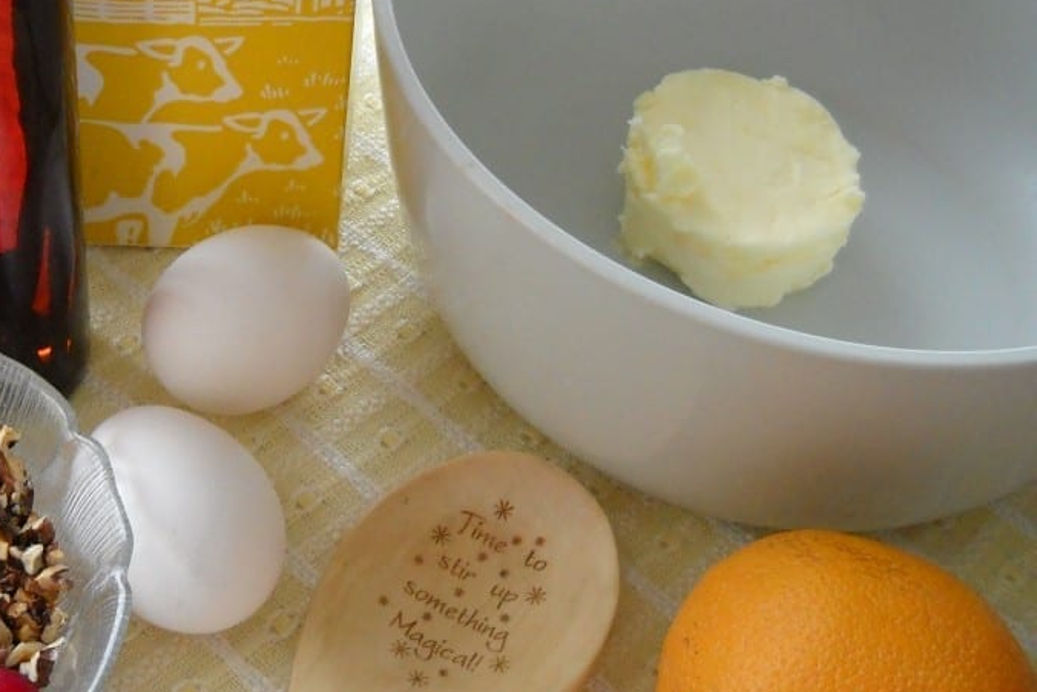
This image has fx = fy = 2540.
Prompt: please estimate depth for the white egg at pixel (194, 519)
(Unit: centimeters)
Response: 58.4 cm

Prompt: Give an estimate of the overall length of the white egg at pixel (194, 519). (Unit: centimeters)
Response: 5.4 cm

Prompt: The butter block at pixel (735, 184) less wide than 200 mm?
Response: yep

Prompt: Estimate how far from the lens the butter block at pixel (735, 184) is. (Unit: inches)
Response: 26.1 in

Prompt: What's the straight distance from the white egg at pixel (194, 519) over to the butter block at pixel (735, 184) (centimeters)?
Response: 17.9 cm

